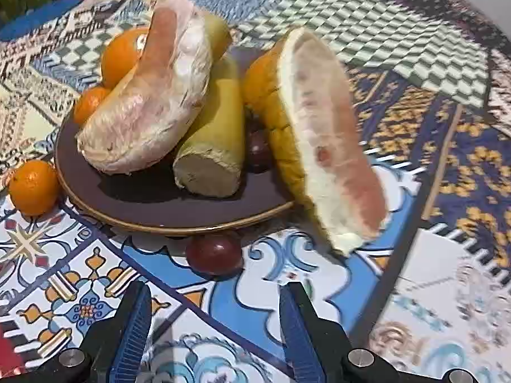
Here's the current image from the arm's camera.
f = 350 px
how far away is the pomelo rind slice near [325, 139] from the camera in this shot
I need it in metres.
0.144

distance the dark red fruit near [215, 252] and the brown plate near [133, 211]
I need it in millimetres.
50

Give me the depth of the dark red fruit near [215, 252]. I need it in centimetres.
15.2

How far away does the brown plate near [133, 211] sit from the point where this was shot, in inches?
6.9

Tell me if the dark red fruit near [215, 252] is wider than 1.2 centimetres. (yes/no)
yes

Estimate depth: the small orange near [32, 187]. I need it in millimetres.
179

